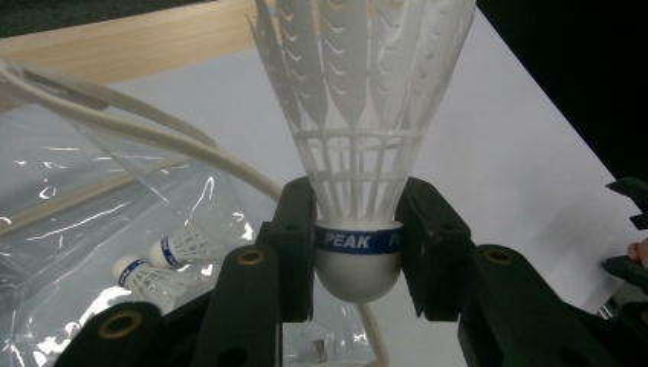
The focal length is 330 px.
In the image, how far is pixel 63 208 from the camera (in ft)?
0.96

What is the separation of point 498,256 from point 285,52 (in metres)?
0.06

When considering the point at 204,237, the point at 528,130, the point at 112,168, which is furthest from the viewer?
the point at 528,130

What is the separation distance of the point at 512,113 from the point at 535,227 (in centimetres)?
17.6

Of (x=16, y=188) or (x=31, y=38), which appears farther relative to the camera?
(x=31, y=38)

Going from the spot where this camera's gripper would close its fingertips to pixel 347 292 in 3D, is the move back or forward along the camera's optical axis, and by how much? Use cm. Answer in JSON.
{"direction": "back", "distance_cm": 2.4}

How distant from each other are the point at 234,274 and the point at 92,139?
332 millimetres

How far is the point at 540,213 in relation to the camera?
17.63 inches

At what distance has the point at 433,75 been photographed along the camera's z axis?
2.87 inches

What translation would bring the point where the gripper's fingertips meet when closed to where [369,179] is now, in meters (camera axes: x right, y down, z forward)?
(0.001, -0.008, -0.032)

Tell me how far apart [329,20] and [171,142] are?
110 millimetres

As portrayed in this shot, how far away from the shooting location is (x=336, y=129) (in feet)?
0.25

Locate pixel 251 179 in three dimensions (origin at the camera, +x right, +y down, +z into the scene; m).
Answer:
(-0.032, -0.002, 0.148)

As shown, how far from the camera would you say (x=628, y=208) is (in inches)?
19.45

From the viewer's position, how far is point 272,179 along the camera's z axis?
35.9 cm

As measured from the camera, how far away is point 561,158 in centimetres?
49.5

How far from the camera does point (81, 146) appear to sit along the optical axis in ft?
1.04

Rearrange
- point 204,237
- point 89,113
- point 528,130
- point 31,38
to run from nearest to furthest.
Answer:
point 89,113, point 204,237, point 31,38, point 528,130

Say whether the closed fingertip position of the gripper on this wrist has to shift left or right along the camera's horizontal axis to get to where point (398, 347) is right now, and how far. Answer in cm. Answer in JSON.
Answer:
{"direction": "right", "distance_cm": 6.4}

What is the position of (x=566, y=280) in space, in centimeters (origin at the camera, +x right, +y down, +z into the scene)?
(30.8, 12.4, 41.9)

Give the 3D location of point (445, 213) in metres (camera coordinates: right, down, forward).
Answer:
(0.030, 0.007, 0.082)

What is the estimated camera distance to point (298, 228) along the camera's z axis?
0.253ft

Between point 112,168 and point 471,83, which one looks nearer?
point 112,168

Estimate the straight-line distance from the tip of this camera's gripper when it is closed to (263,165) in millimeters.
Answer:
261

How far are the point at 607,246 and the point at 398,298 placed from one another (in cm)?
33.4

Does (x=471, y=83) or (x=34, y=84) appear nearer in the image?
(x=34, y=84)
